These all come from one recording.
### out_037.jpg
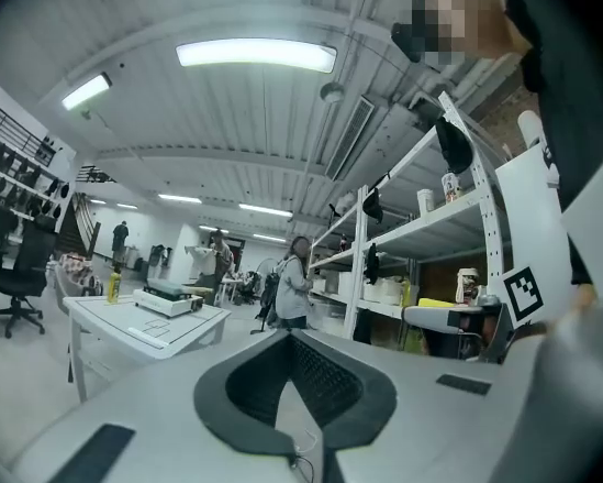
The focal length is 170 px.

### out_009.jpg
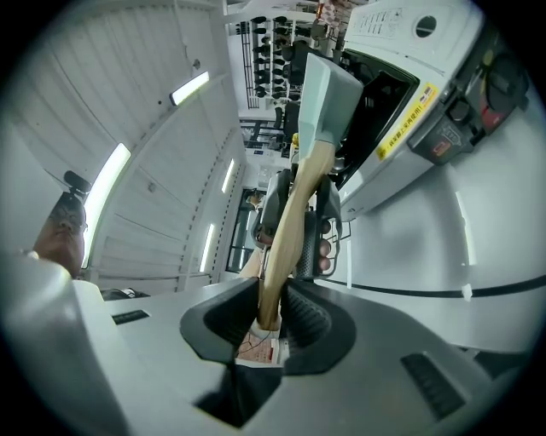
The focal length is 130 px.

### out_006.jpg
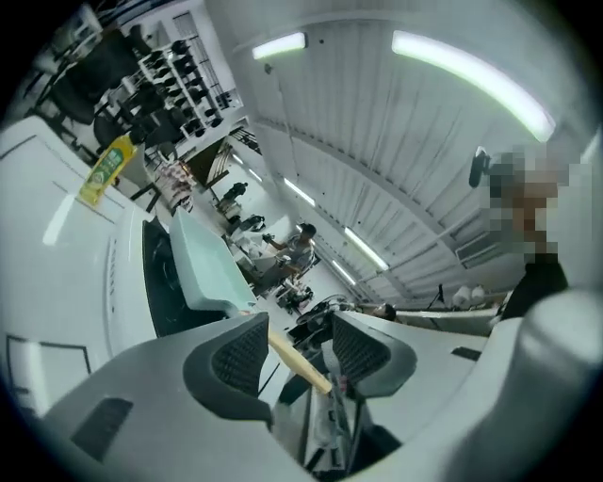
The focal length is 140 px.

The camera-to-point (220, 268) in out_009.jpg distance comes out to three hundred ninety-eight centimetres.
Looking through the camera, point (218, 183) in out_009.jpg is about three hundred forty-five centimetres away.
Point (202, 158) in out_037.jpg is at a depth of two hundred twenty-one centimetres.
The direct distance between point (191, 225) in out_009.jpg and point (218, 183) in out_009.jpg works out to one hundred forty-one centimetres.
